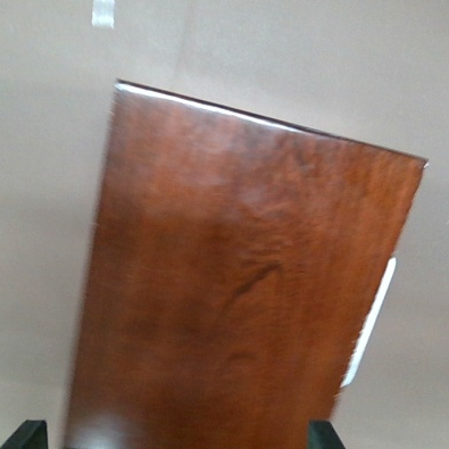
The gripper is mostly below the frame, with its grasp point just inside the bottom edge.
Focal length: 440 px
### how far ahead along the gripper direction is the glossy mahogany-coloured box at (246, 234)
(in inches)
about 8.4 inches

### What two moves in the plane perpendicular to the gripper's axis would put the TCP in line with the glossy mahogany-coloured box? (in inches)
1.7 inches to the right and 2.8 inches up

